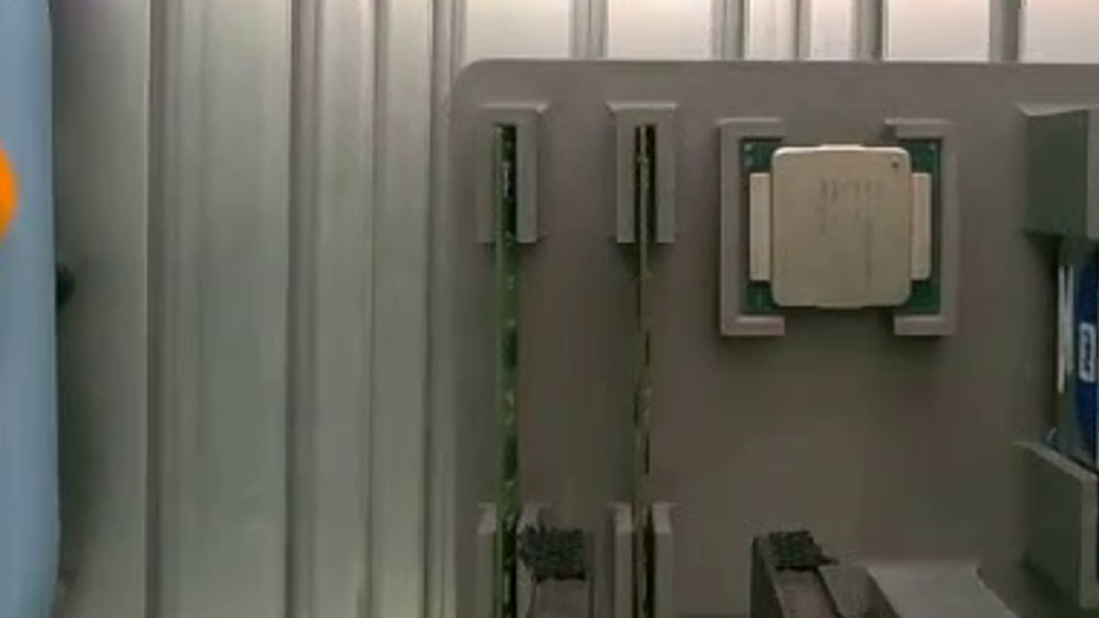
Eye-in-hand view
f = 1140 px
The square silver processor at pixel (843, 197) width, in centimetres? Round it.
4 cm
